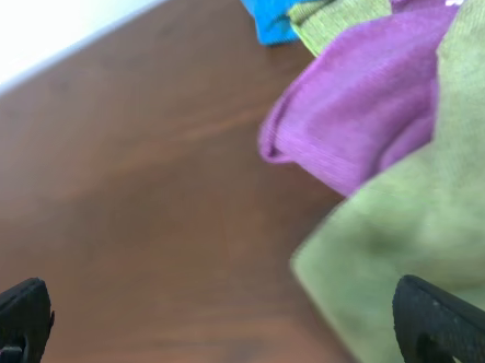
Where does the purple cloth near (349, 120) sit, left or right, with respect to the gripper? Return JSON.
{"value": "right"}
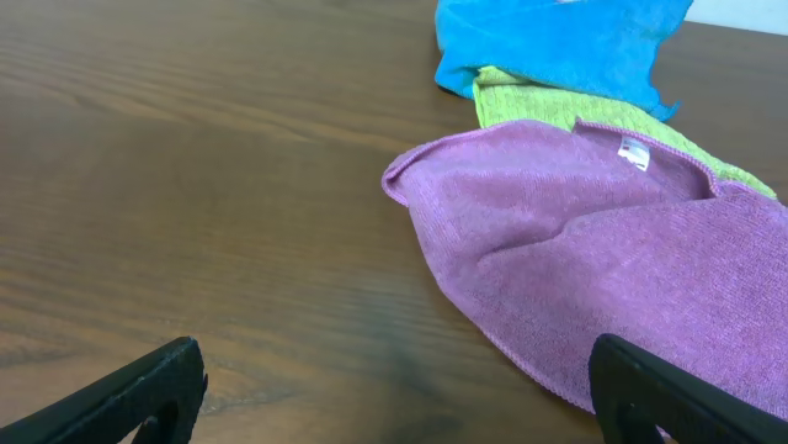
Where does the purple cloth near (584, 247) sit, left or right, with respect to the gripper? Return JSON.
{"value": "right"}
